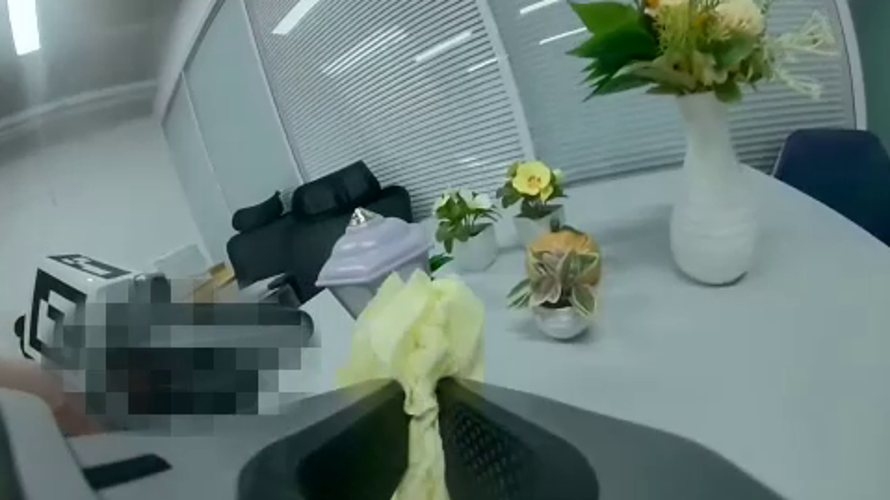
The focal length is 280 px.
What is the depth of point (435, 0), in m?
0.76
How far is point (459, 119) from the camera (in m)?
0.90
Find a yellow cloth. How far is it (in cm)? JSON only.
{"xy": [418, 331], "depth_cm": 10.7}
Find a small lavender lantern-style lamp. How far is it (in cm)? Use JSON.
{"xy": [378, 246], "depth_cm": 16.6}
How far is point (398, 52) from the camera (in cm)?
89.9
